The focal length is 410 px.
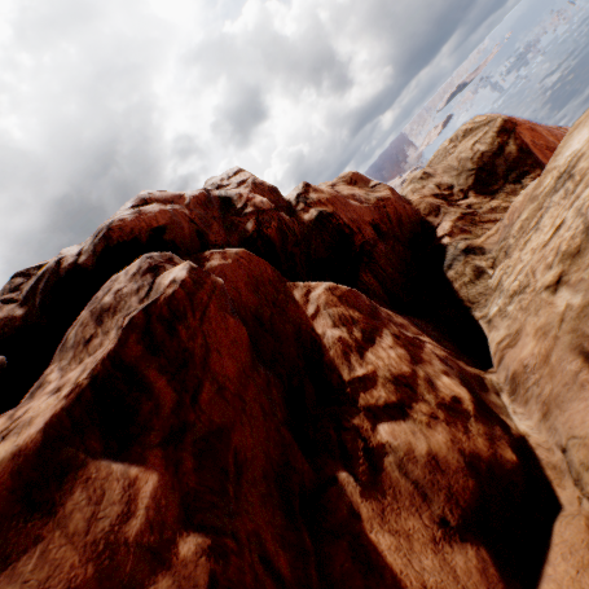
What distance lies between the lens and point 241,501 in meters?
6.29

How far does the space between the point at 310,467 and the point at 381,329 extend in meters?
4.35

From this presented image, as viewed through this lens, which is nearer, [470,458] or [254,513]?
[254,513]

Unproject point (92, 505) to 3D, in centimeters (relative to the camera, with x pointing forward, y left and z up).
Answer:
(504, 234, -241)

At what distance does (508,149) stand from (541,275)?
12555mm

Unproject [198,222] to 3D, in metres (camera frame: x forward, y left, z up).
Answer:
(13.53, 3.16, 2.44)

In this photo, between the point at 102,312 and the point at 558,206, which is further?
the point at 558,206

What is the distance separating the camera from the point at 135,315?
745cm

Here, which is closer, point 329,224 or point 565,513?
point 565,513

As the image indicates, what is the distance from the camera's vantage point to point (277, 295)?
39.4ft

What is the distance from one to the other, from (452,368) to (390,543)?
4915mm

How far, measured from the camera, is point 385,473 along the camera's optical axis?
24.6 ft

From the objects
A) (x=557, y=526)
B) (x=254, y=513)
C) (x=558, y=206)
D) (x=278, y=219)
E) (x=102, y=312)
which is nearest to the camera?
(x=254, y=513)

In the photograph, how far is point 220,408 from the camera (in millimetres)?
7321

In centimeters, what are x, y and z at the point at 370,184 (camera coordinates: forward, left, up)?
(2319, -437, 636)

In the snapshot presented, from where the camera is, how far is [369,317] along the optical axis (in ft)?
37.1

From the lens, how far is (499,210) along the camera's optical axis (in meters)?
18.9

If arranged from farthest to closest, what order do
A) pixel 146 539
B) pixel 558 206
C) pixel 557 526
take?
pixel 558 206, pixel 557 526, pixel 146 539

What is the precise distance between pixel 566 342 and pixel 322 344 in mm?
5209

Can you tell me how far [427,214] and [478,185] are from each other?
356 cm

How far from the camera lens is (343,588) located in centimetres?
600

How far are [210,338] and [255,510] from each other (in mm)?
3017

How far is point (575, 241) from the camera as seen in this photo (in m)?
9.48
